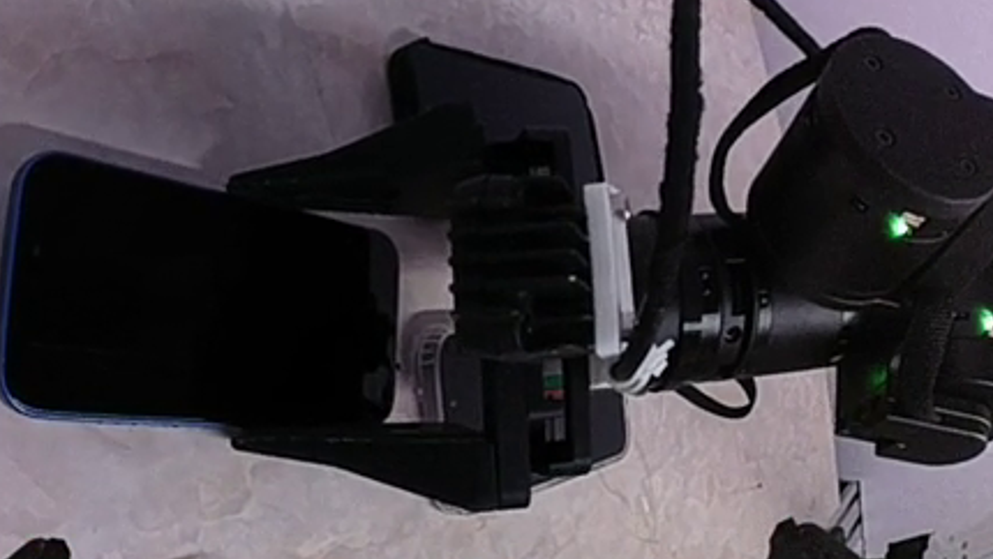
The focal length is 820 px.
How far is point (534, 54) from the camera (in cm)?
43.5
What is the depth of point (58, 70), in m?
0.230
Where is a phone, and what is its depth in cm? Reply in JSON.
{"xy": [160, 299], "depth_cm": 22.5}
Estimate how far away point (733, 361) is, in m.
0.230
